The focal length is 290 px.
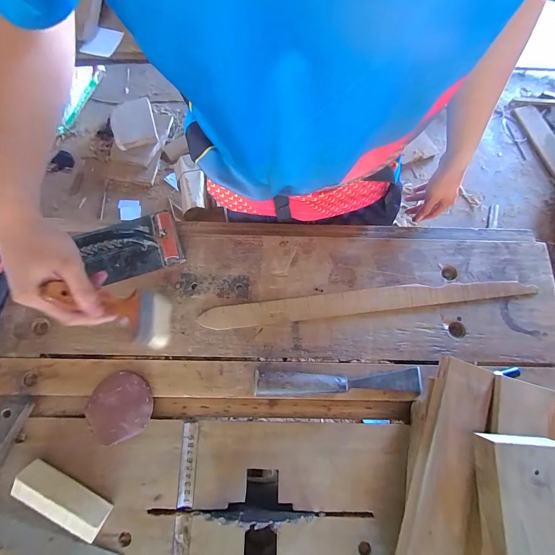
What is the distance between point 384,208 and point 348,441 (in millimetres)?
396

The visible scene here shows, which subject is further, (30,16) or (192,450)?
(192,450)

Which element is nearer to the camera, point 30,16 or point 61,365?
point 30,16

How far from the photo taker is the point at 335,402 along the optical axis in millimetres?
453

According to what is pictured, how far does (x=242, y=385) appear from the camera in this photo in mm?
438

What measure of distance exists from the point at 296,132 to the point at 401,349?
0.37 metres

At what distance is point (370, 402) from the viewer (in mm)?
449

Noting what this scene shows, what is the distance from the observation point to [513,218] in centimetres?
154.2

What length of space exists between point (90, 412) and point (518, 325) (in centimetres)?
67.8

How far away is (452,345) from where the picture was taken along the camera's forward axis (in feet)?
1.50

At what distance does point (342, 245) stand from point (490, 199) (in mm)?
1562

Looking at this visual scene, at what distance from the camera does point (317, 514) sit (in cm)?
40.3

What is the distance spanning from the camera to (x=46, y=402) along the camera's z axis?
42.6 centimetres

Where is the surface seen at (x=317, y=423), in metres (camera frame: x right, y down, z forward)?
(0.061, 0.223, 0.439)

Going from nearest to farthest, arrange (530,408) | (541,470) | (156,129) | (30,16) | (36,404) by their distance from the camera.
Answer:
1. (30,16)
2. (541,470)
3. (530,408)
4. (36,404)
5. (156,129)

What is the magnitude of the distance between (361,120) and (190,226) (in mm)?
354

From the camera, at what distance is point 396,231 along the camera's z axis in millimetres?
519

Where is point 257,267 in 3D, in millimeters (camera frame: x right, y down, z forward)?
(-34, -18, 483)

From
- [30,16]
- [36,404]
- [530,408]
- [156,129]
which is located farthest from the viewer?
[156,129]

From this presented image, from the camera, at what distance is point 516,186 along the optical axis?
5.209 ft

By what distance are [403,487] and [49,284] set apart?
0.52 m

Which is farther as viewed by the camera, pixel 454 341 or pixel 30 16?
pixel 454 341

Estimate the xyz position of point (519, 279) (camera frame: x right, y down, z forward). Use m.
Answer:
(0.410, 0.004, 0.486)
